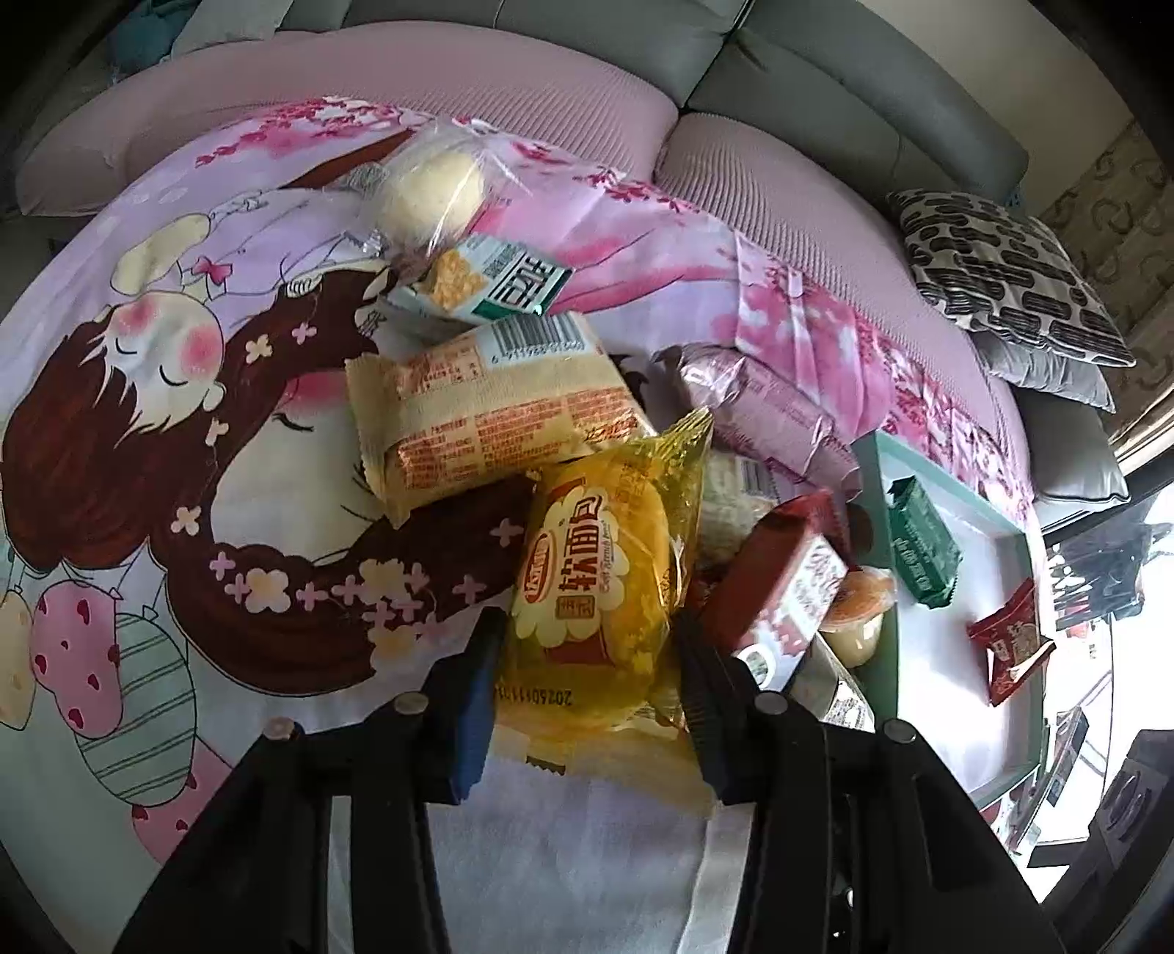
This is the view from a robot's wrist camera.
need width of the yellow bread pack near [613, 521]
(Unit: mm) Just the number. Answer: 42
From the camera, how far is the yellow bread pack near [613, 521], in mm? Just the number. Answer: 106
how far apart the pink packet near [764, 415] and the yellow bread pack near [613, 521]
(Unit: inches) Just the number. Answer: 3.9
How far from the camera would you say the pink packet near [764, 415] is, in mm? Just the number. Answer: 168
